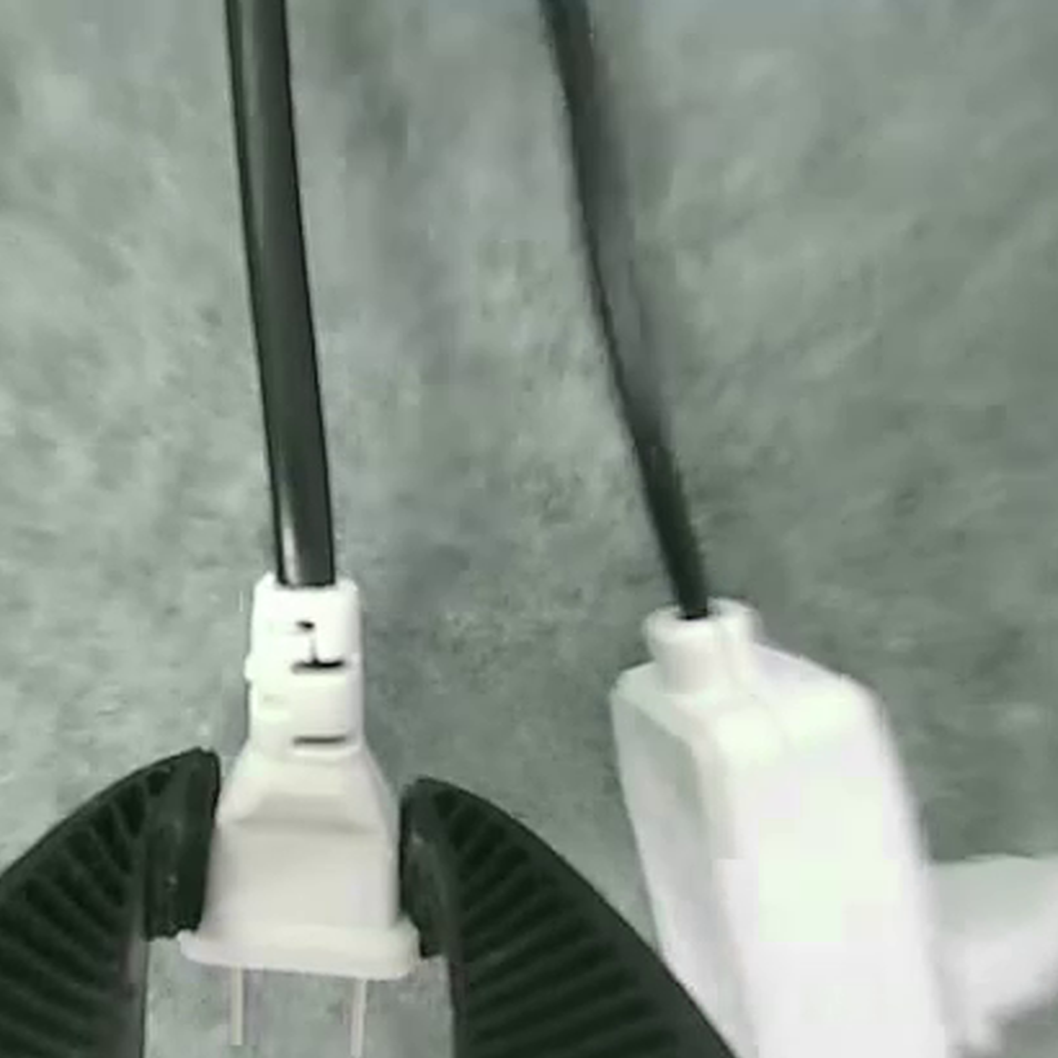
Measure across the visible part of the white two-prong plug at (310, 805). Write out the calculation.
True size ≈ 4.0 cm
Edges: (296, 971), (329, 588)
Size in pixels = √((329 - 296)² + (971 - 588)²) = 384 px
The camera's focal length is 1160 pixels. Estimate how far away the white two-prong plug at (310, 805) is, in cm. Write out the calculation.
Distance from the camera = focal length × true size / size in pixels = 1160 × 4.0 / 384 = 12.1 cm
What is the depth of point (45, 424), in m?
0.128
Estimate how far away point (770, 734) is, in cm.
11.2
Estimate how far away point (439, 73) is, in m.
0.119
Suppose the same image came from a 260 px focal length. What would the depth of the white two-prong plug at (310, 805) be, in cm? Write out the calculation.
Distance from the camera = focal length × true size / size in pixels = 260 × 4.0 / 384 = 2.7 cm
